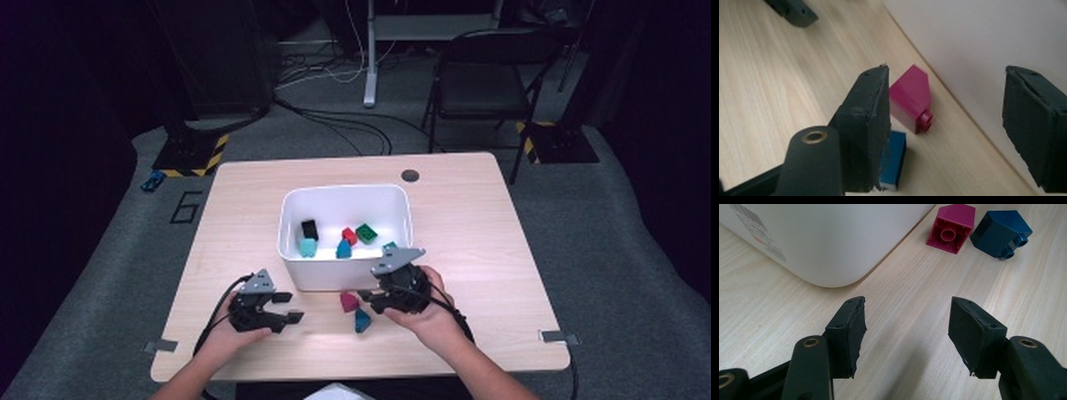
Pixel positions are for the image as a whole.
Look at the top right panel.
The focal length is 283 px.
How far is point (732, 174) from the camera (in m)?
0.189
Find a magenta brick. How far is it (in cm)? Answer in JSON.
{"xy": [910, 96], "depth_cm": 19.0}
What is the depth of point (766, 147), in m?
0.200
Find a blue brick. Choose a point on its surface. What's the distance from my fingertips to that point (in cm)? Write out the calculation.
Where the fingertips would meet: at (944, 85), depth ≈ 11.2 cm
Blue brick: at (894, 161), depth ≈ 16.8 cm
Ahead = object depth - fingertip depth = 16.8 - 11.2 = 5.6 cm
Right of the fingertips ≈ -2.5 cm
Down from the fingertips ≈ 4.9 cm
Straight-line distance = sqrt(ahead^2 + right^2 + down^2) = sqrt(5.6^2 + (-2.5)^2 + 4.9^2) = 7.8 cm
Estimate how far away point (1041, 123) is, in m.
0.073
